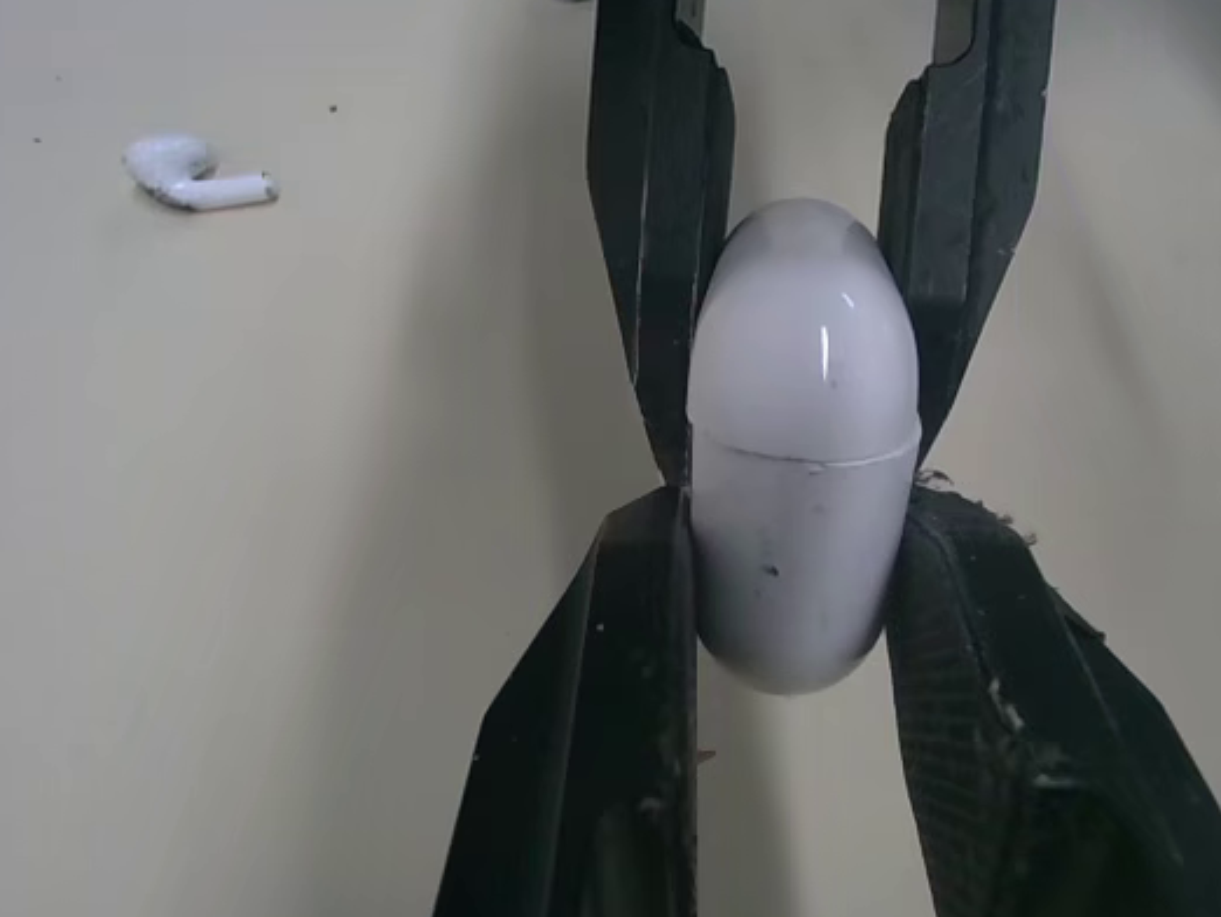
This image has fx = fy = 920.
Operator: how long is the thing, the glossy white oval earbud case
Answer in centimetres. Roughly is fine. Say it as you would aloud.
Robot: five centimetres
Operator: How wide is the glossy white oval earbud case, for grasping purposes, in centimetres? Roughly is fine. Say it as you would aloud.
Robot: two centimetres
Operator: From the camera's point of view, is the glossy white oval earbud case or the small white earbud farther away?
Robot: the small white earbud
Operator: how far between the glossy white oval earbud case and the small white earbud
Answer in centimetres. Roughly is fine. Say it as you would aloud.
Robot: nineteen centimetres
